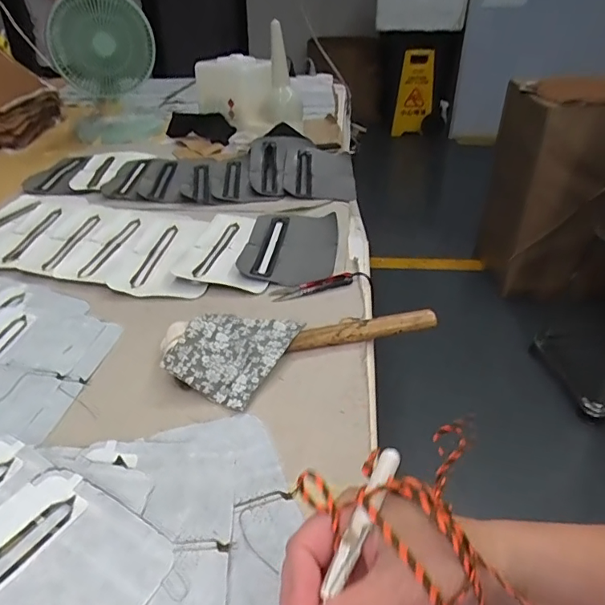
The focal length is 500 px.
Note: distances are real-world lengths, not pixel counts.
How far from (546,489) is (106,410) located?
5.037ft

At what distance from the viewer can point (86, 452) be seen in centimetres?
40.9

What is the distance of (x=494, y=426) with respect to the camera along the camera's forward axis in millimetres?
1601

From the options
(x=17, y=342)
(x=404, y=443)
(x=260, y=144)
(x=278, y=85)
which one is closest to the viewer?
(x=17, y=342)

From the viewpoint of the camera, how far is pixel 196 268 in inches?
26.03

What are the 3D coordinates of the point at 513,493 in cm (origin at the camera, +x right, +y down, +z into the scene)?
(67.2, 60.8, 160.0)

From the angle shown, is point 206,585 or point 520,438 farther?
point 520,438

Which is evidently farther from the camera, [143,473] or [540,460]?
[540,460]

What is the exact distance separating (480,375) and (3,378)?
1.42m

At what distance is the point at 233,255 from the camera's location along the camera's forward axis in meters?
0.71

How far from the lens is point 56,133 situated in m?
1.26

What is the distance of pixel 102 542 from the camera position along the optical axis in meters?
0.34

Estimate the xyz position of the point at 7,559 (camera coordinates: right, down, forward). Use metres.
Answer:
(-0.194, 0.169, 0.332)

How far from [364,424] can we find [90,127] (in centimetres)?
111.9

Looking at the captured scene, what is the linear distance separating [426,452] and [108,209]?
1153 mm

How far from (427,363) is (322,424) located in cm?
125.1

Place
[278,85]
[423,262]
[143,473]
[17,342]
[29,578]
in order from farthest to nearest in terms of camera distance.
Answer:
1. [423,262]
2. [278,85]
3. [17,342]
4. [143,473]
5. [29,578]

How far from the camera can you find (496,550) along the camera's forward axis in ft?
0.92

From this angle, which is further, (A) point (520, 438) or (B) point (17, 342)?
(A) point (520, 438)

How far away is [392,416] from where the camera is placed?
1560 mm

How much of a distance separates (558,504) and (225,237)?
1.43 metres

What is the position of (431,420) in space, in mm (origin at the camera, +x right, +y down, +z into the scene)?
(402, 367, 1572)

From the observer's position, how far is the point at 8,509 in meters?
0.36
